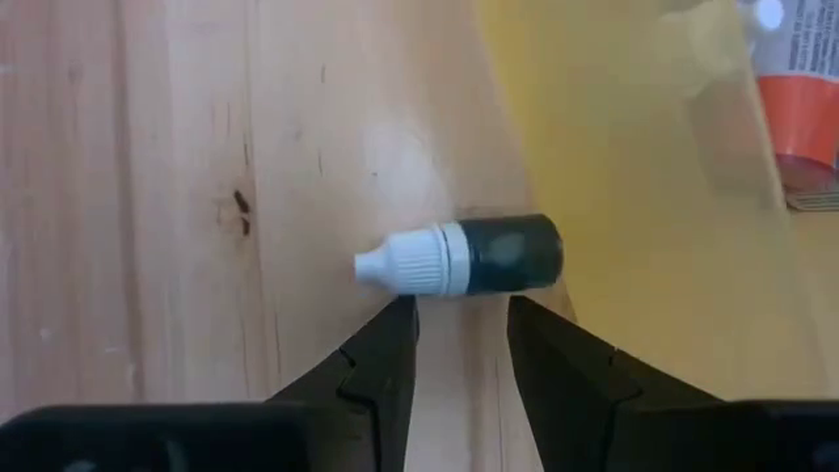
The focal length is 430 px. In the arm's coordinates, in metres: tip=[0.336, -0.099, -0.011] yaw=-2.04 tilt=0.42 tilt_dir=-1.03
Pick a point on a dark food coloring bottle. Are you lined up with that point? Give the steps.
Dark food coloring bottle: pixel (488, 255)
Going straight down, the gripper lands at: (457, 308)
Error right in the picture ≈ 0.003 m
Error up in the picture ≈ 0.015 m
Picture right, in the arm's axes = (cos(yaw), sin(yaw)) = (cos(-2.04), sin(-2.04)) = (-0.452, -0.892)
Picture up, in the arm's axes = (-sin(yaw), cos(yaw)) = (0.892, -0.452)
Move = error right × picture right + error up × picture up = 0.003 × (-0.452, -0.892) + 0.015 × (0.892, -0.452) = (0.012, -0.009) m
New position = tip + move = (0.336, -0.099) + (0.012, -0.009) = (0.348, -0.108) m
Distance to move = √(0.012² + (-0.009)²) = 0.015 m
Lined up (within 0.02 m)? 0.015 < 0.02, so yes
